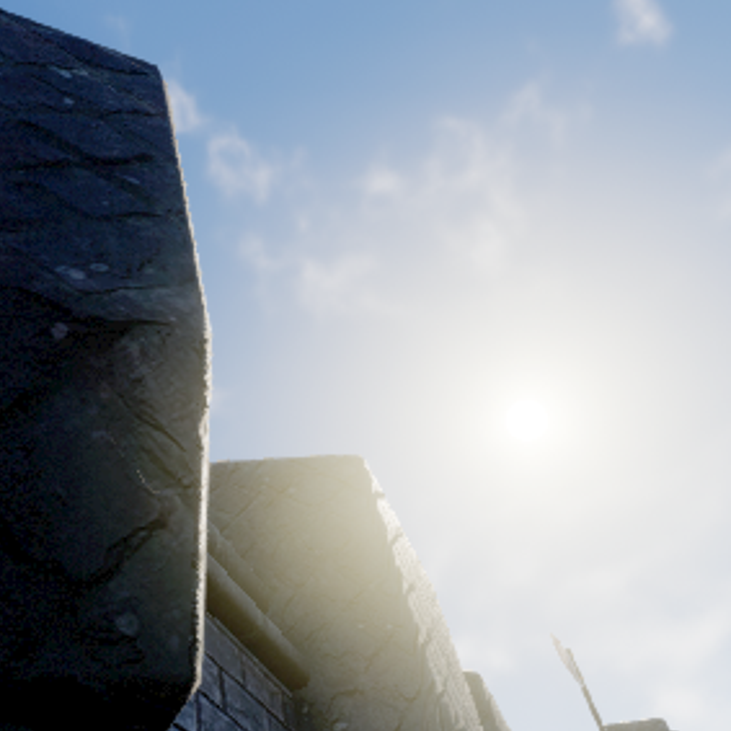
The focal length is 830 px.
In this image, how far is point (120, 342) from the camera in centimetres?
147

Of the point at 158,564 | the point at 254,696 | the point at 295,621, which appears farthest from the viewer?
the point at 295,621

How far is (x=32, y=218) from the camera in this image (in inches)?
61.9

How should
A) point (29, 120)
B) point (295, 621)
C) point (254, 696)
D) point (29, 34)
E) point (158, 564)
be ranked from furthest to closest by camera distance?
point (295, 621), point (254, 696), point (29, 34), point (29, 120), point (158, 564)

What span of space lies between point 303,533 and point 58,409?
7.28 ft

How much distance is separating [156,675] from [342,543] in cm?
216

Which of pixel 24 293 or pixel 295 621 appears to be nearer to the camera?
pixel 24 293

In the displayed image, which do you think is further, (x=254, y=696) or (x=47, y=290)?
(x=254, y=696)

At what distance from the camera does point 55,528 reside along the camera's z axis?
126 cm

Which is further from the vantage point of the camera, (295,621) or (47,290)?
(295,621)

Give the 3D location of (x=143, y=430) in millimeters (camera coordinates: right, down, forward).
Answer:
(-384, 119, 1414)

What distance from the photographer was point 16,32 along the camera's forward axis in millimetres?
2149

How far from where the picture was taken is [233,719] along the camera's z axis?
234 centimetres

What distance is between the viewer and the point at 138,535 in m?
1.32

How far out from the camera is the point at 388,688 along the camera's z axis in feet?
9.44

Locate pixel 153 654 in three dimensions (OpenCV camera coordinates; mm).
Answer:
(-332, 457, 1248)

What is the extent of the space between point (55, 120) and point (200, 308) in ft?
2.13

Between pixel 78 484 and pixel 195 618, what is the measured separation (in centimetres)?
29

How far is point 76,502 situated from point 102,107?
3.72 ft

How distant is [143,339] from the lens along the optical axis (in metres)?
1.50

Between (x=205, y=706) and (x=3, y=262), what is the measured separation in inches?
53.4

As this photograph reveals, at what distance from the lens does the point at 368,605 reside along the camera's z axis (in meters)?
3.13

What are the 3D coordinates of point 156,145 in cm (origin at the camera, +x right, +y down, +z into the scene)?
(-50, -51, 202)
